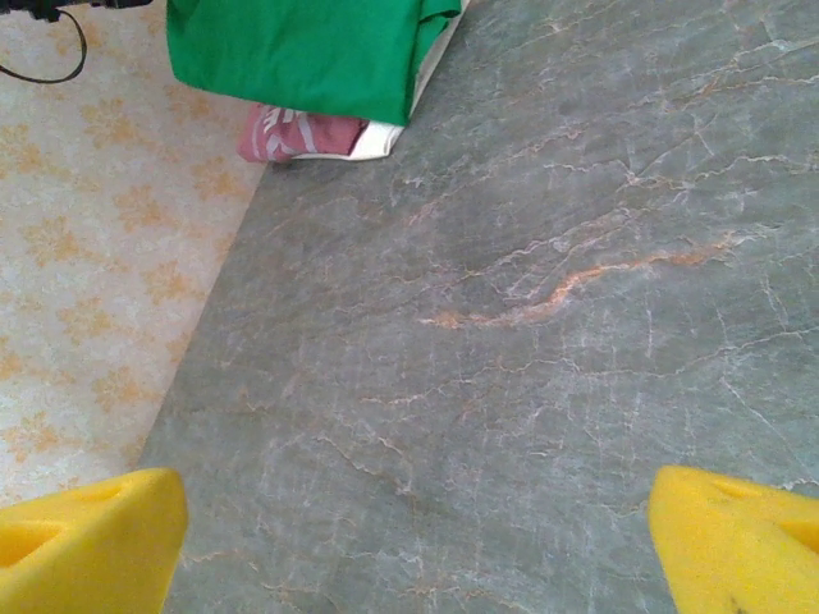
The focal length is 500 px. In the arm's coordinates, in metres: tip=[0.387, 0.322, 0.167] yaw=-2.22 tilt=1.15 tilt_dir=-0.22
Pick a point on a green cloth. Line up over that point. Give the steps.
Green cloth: pixel (316, 56)
Where the gripper would land: (682, 538)
Gap right in the image: about -0.163 m
Gap up in the image: about 0.360 m
Image right, in the arm's axes = (cos(yaw), sin(yaw)) = (cos(-2.22), sin(-2.22)) = (-0.605, -0.797)
Image up, in the arm's axes = (-sin(yaw), cos(yaw)) = (0.797, -0.605)
Move = gap right * image right + gap up * image up = -0.163 * (-0.605, -0.797) + 0.360 * (0.797, -0.605) = (0.386, -0.088) m
New position = tip + move = (0.387, 0.322) + (0.386, -0.088) = (0.773, 0.234) m
Length of the move = sqrt(0.386^2 + (-0.088)^2) = 0.396 m
Lined up already (within 0.02 m)? 0.396 >= 0.02, so no
